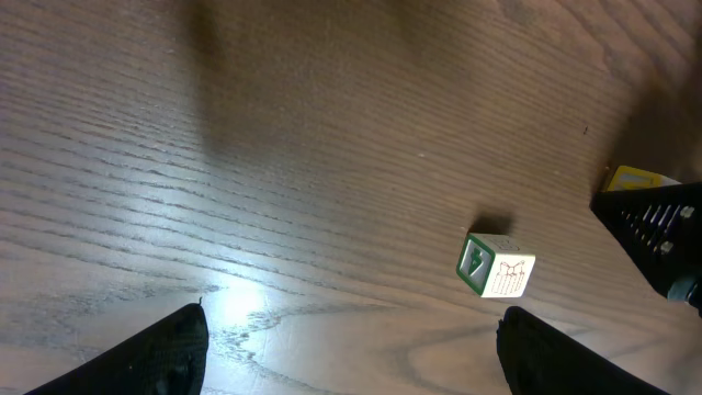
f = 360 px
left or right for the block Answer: To line up with the block, the gripper must shift right.
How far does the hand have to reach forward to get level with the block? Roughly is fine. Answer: To be level with the block, the gripper must still advance 95mm.
